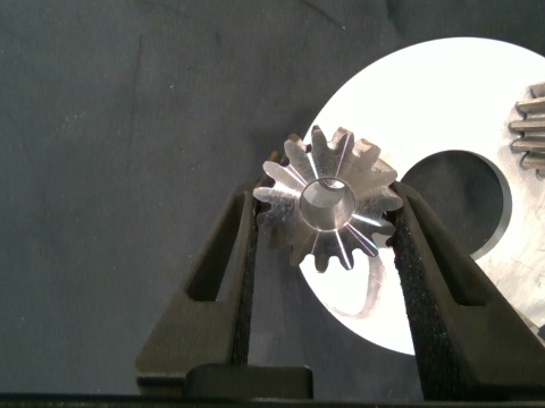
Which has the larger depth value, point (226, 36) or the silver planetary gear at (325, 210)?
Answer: Point (226, 36).
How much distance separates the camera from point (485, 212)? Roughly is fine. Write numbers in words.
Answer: One hundred fifty-four millimetres.
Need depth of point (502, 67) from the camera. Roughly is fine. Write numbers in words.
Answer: One hundred thirty-six millimetres.
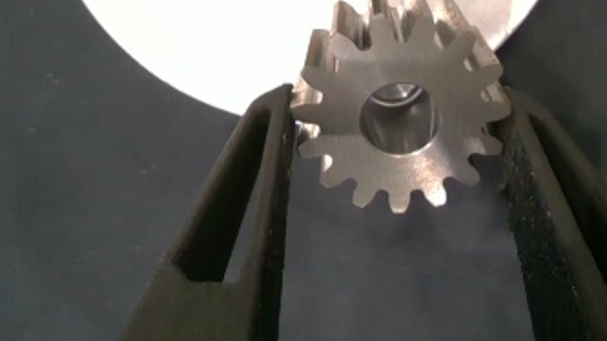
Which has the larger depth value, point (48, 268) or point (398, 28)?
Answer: Point (48, 268).
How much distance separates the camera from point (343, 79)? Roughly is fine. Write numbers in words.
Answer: One hundred six millimetres.
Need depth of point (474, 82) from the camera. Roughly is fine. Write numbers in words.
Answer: One hundred four millimetres.
